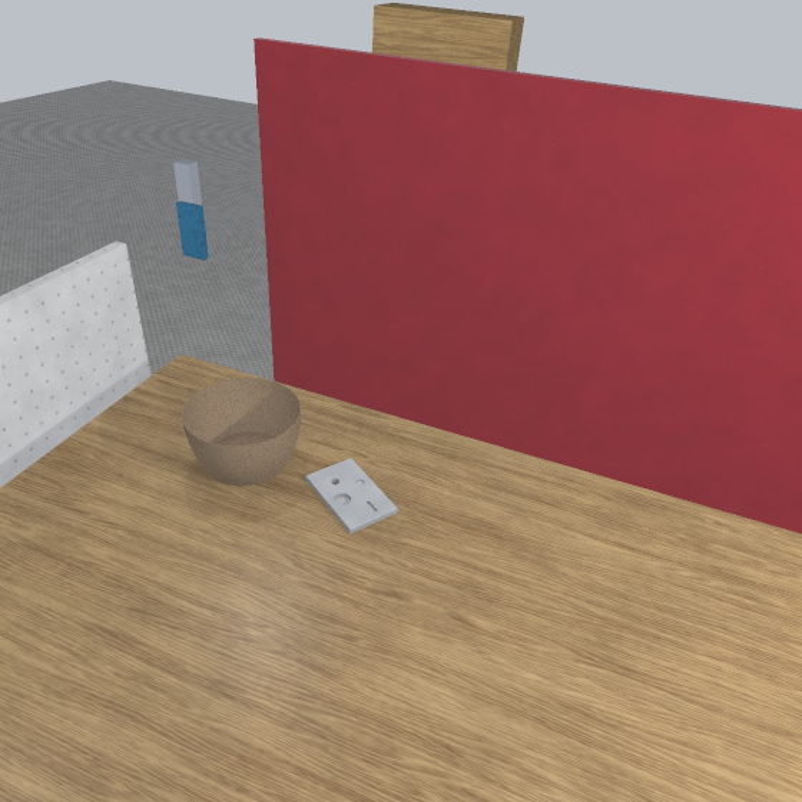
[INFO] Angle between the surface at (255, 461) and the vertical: 10°
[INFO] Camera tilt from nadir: 55°
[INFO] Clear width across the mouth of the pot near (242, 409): 0.155 m
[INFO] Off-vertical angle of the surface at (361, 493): 89°
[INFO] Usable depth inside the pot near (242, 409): 0.084 m
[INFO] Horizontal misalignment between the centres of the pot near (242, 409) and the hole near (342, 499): 0.164 m
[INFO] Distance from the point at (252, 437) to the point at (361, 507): 0.220 m
